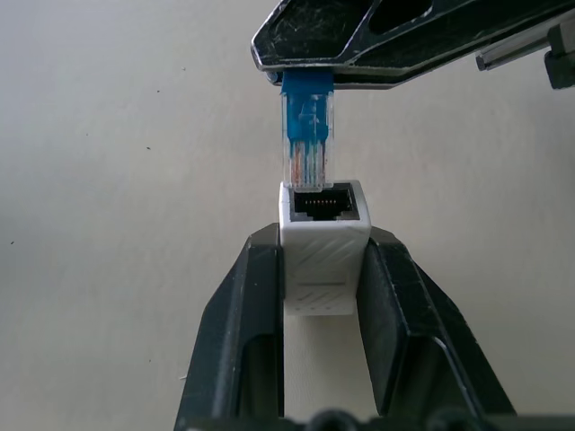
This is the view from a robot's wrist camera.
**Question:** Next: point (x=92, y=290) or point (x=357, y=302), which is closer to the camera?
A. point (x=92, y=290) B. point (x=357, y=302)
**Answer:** B. point (x=357, y=302)

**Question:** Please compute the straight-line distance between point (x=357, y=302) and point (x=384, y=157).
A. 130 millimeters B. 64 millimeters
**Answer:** B. 64 millimeters

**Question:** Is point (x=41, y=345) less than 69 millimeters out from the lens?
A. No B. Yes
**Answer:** A. No

